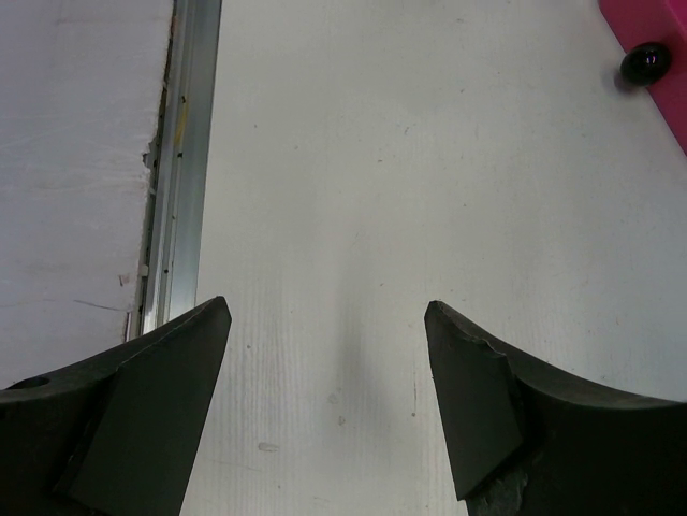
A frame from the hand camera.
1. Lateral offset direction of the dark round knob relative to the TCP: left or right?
right
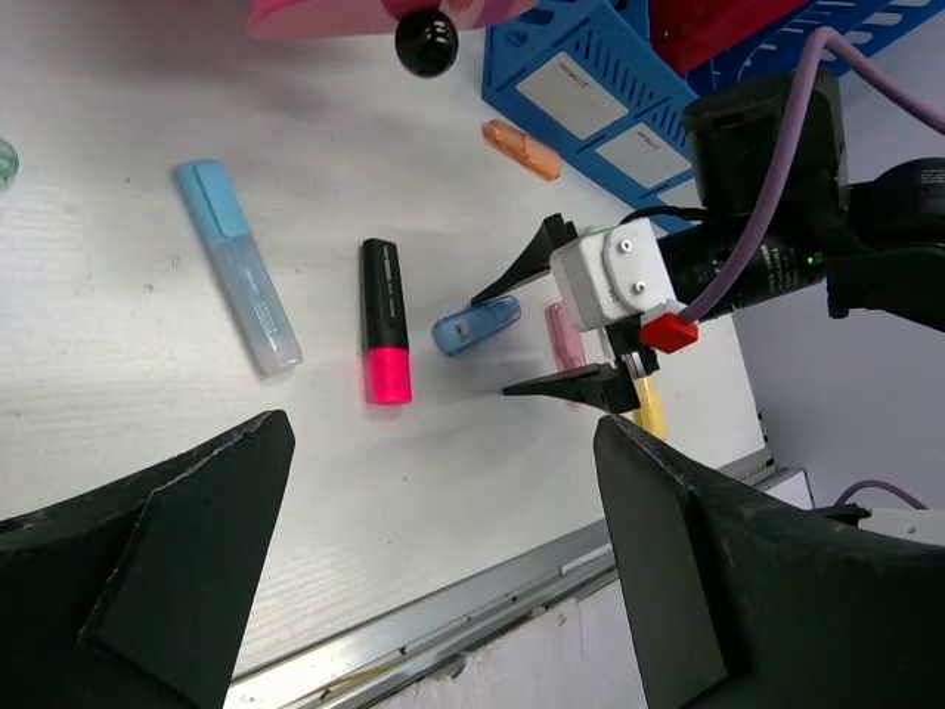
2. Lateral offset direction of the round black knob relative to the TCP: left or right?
left
